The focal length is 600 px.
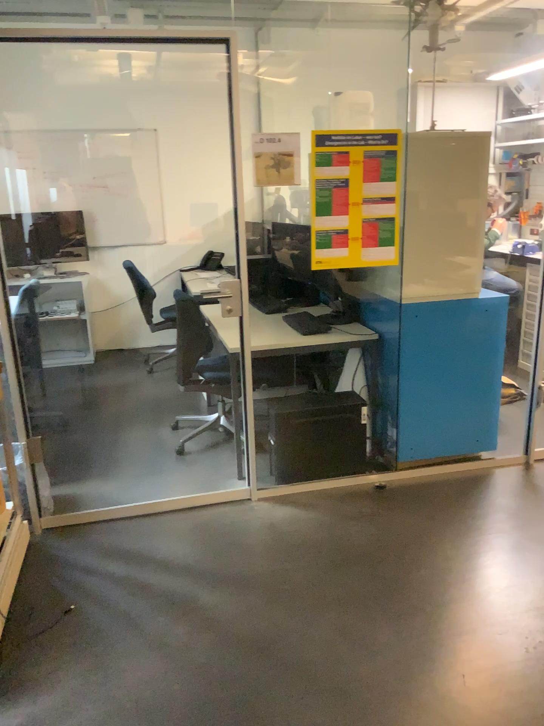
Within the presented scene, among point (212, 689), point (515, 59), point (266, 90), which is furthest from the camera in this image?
point (515, 59)

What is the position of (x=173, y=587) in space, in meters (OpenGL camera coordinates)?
(-0.38, -0.90, -2.34)

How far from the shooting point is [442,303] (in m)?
2.99

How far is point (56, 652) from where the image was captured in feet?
6.68

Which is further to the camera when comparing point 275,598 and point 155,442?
point 155,442

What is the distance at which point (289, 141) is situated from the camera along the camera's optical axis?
2.58m

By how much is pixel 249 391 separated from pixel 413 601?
3.91 ft

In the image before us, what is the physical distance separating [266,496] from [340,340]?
2.91 feet

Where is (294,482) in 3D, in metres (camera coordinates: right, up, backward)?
(0.12, -0.65, -3.09)

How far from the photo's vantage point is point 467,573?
2.36 meters

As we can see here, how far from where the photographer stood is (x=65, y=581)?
94.2 inches

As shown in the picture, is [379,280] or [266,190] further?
[379,280]

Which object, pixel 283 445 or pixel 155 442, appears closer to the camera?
pixel 283 445

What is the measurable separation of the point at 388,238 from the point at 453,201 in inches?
14.6

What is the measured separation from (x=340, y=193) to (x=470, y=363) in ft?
3.74

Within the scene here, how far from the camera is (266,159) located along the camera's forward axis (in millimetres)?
2590

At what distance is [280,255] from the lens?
2.75 m

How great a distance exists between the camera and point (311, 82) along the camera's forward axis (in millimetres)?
2533

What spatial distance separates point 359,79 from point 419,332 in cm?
121

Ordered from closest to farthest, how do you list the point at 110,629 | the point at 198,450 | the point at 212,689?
the point at 212,689, the point at 110,629, the point at 198,450

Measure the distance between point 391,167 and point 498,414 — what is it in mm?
1557

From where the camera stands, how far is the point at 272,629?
2.10 meters

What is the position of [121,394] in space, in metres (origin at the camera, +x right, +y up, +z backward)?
(-1.14, -0.30, -4.60)
